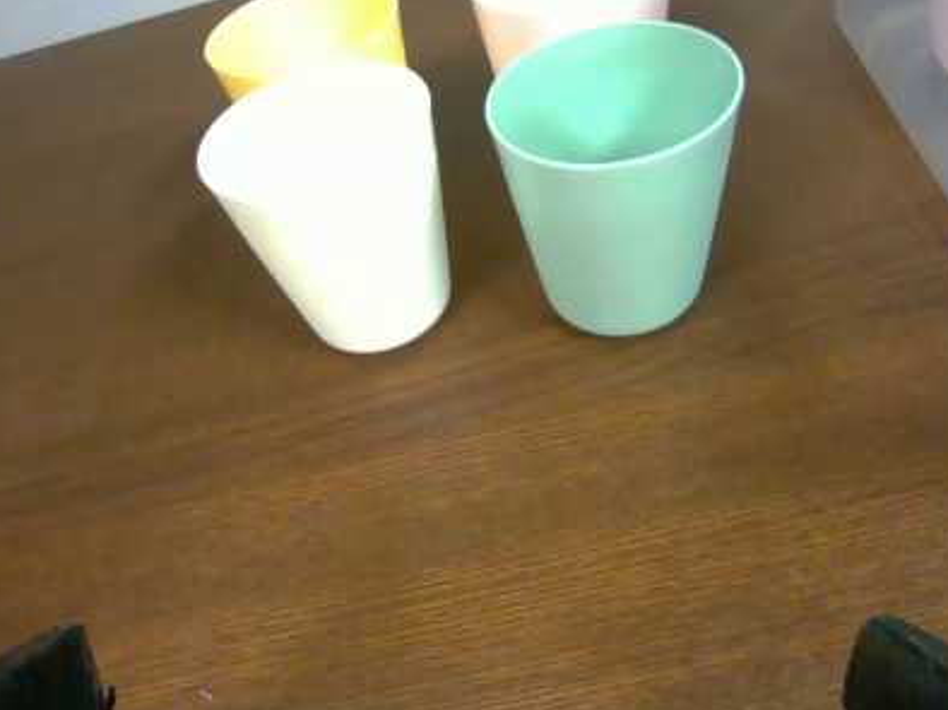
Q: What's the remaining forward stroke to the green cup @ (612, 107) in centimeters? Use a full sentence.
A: The axial distance from the jaws to the green cup @ (612, 107) is 21.7 centimetres.
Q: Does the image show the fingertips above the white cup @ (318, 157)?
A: No.
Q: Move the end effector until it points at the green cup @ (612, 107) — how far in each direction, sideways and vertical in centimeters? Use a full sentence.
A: Aiming the tool tip at the green cup @ (612, 107) without moving forward requires 4.5 centimetres to the right and 4.0 centimetres up.
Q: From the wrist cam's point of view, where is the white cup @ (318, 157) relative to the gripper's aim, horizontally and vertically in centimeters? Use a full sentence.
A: Relative to where the gripper currently aims, the white cup @ (318, 157) lies 5.9 centimetres to the left and 2.3 centimetres up.
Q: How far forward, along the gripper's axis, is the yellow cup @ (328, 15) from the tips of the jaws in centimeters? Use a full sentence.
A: The fingertips would come level with the yellow cup @ (328, 15) after a forward move of 29.1 centimetres.
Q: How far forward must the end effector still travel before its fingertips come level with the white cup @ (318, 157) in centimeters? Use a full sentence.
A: To be level with the white cup @ (318, 157), the gripper must still advance 21.8 centimetres.
